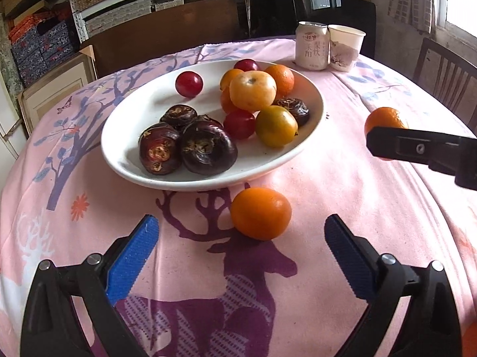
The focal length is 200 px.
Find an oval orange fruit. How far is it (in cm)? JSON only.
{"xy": [261, 213], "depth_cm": 12.2}
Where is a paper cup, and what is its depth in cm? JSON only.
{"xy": [346, 40], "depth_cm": 28.1}
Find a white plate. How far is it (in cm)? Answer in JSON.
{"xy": [141, 109], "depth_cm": 25.3}
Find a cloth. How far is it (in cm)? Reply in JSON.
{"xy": [217, 300], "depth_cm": 10.9}
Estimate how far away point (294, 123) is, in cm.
17.4
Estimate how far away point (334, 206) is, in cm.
15.1
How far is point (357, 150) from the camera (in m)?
0.19
